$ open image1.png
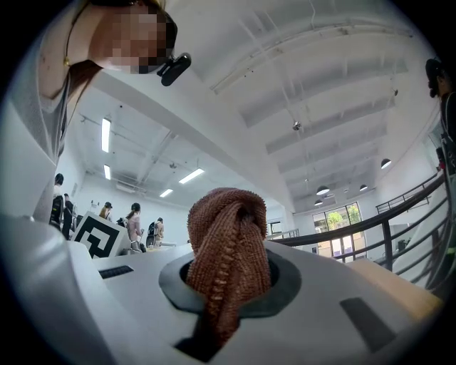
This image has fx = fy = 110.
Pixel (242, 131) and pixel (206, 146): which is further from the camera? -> pixel (242, 131)
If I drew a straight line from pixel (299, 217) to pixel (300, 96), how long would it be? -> 22.2 ft
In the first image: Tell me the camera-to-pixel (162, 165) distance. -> 12.4 ft
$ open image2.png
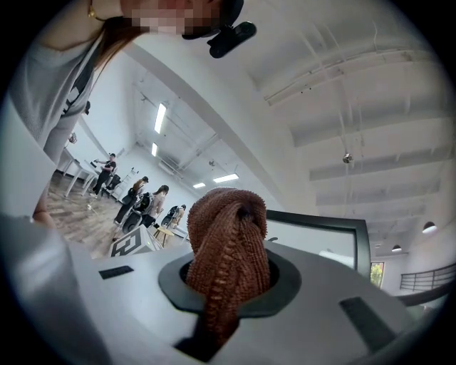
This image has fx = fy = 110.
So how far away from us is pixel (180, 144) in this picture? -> 11.5 ft
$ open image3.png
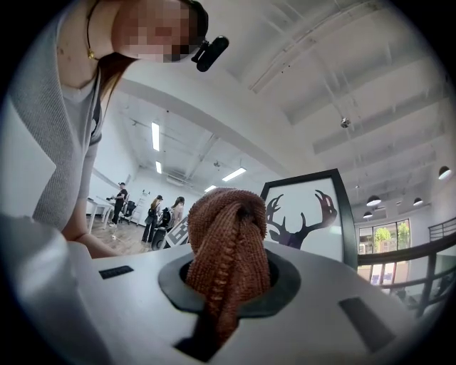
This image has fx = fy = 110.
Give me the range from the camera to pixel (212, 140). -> 10.5 ft
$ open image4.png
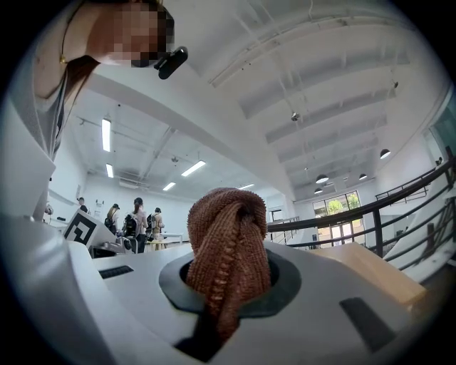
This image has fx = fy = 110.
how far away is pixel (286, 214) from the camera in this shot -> 17.5 ft
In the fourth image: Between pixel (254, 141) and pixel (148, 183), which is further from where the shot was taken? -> pixel (148, 183)
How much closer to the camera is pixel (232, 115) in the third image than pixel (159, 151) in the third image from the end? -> 9.8 ft
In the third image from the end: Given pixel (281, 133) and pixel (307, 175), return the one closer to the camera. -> pixel (281, 133)
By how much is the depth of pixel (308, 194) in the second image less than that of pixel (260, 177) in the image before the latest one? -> 3.8 ft
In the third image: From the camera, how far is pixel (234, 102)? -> 4.5 ft
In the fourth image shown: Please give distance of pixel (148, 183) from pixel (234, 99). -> 18.5 ft
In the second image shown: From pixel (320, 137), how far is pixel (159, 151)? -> 18.9 ft
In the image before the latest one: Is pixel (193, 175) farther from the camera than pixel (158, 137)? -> yes
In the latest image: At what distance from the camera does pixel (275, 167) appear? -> 12.9 ft
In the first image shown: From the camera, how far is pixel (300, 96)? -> 6.0 ft
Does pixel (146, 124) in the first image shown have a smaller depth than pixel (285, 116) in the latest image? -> yes
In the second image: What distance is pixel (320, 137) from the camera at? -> 6.2 ft
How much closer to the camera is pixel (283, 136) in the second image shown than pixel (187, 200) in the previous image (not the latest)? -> 12.8 ft
